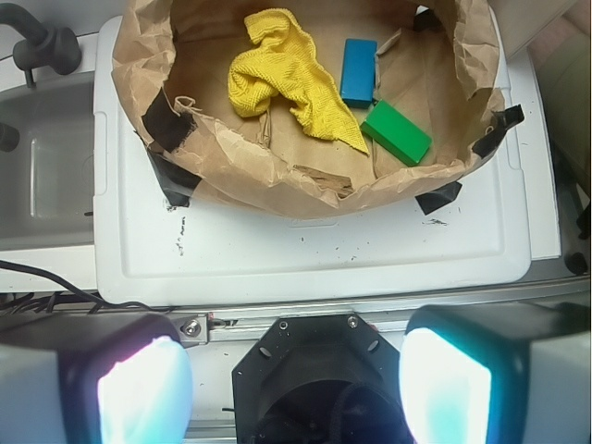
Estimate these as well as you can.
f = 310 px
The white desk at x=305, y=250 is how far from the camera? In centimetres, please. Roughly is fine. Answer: Around 27 centimetres.
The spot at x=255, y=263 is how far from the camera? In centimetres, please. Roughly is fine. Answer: Around 27 centimetres.
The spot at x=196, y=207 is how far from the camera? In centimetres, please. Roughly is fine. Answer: Around 28 centimetres.
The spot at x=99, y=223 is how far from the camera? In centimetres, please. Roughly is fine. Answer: Around 28 centimetres.
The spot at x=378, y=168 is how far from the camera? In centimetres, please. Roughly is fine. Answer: Around 27 centimetres.
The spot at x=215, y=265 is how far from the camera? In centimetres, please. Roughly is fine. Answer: Around 27 centimetres.
